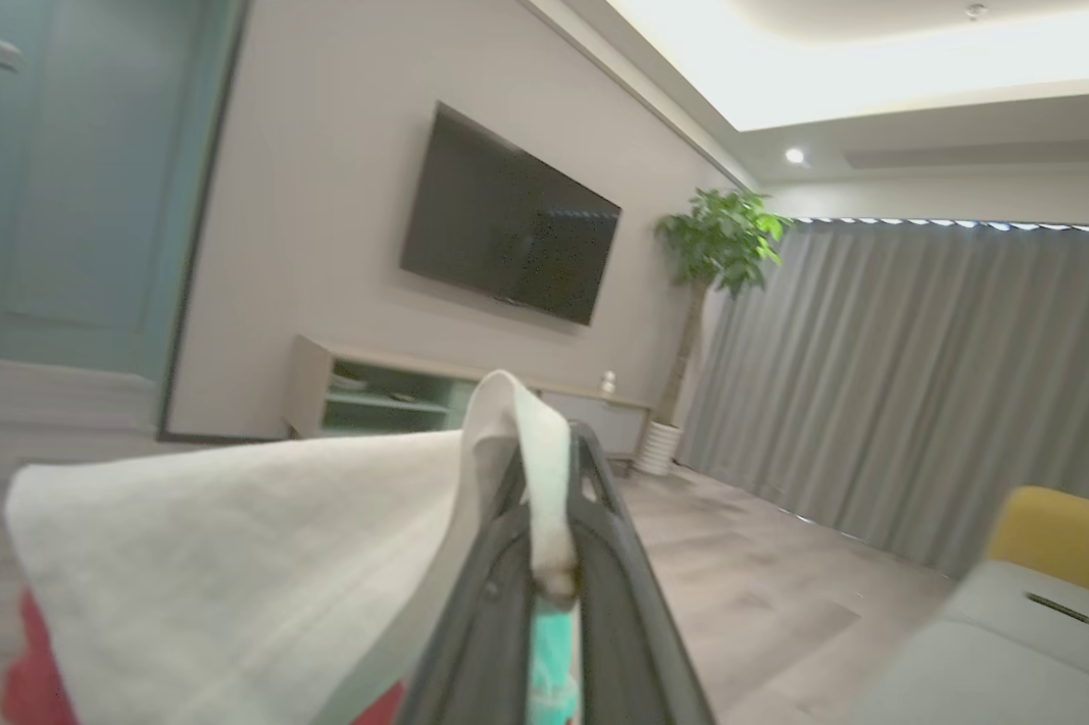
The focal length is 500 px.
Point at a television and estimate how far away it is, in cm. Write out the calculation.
Location: (506, 230)
Edges: (487, 296), (532, 156)
Apparent size = √((532 - 487)² + (296 - 156)²) = 147 px
Actual size ≈ 71.7 cm
Distance from the camera = focal length · actual size / apparent size = 500 · 71.7 / 147 = 243.9 cm
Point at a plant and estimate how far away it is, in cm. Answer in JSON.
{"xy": [720, 246], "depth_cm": 322.4}
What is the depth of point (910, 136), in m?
2.720
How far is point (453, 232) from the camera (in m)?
2.300
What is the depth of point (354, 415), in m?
2.021
